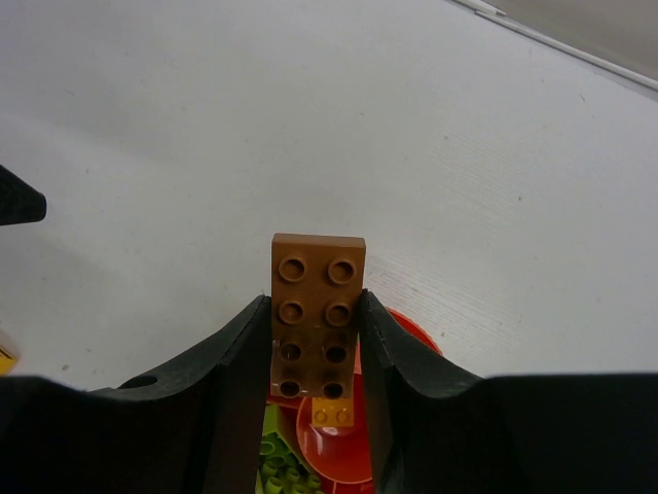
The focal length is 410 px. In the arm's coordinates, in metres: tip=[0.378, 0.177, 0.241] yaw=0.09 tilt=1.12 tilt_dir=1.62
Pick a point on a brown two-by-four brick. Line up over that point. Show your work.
Brown two-by-four brick: pixel (320, 261)
Going straight down, the gripper lands at: (316, 302)
Offset right in the image ≈ 0.001 m
Offset up in the image ≈ 0.012 m
Image right, in the arm's axes = (cos(yaw), sin(yaw)) = (cos(0.09), sin(0.09)) = (0.996, 0.090)
Image up, in the arm's axes = (-sin(yaw), cos(yaw)) = (-0.090, 0.996)
Move = offset right × image right + offset up × image up = 0.001 × (0.996, 0.090) + 0.012 × (-0.090, 0.996) = (0.000, 0.012) m
New position = tip + move = (0.378, 0.177) + (0.000, 0.012) = (0.378, 0.189) m
Distance to move = √(0.000² + 0.012²) = 0.012 m
Already lined up (within 0.02 m)? 0.012 < 0.02, so yes
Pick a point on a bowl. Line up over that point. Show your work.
Bowl: pixel (343, 454)
Going straight down, the gripper lands at: (316, 302)
Offset right in the image ≈ 0.021 m
Offset up in the image ≈ -0.079 m
Image right, in the arm's axes = (cos(yaw), sin(yaw)) = (cos(0.09), sin(0.09)) = (0.996, 0.090)
Image up, in the arm's axes = (-sin(yaw), cos(yaw)) = (-0.090, 0.996)
Move = offset right × image right + offset up × image up = 0.021 × (0.996, 0.090) + (-0.079) × (-0.090, 0.996) = (0.028, -0.077) m
New position = tip + move = (0.378, 0.177) + (0.028, -0.077) = (0.406, 0.100) m
Distance to move = √(0.028² + (-0.077)²) = 0.082 m
Already lined up (within 0.02 m)? 0.082 ≥ 0.02, so no
